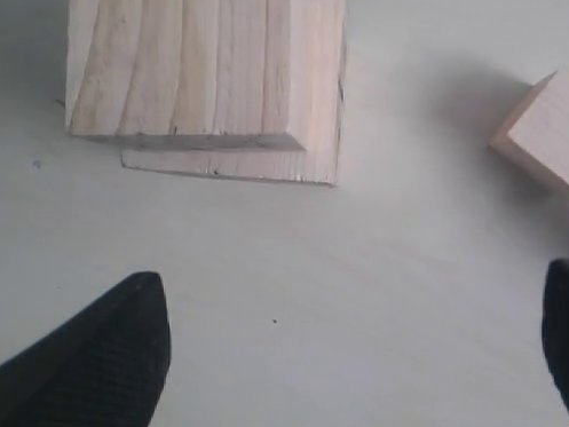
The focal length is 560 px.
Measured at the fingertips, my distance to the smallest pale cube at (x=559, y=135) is 6.3 inches.
